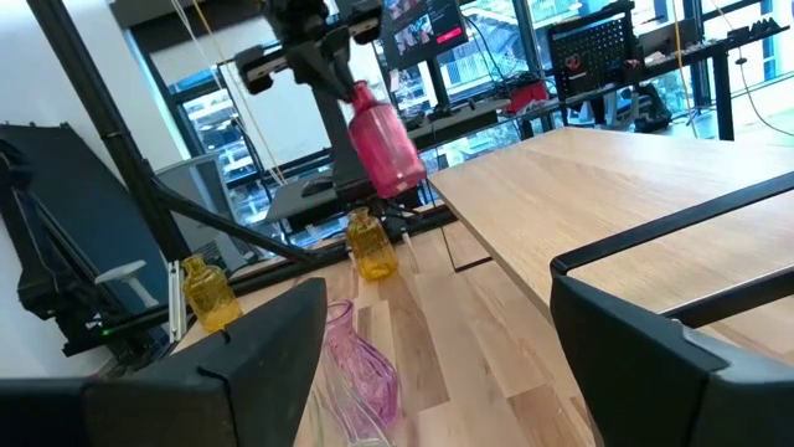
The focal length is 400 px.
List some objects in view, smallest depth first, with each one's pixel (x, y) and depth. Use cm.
- purple glass vase: [365, 369]; 42.7 cm
- amber glass bottle: [206, 288]; 62.1 cm
- black computer mouse: [411, 123]; 123.6 cm
- computer monitor: [412, 31]; 134.8 cm
- computer monitor: [199, 179]; 187.7 cm
- computer monitor: [661, 39]; 247.3 cm

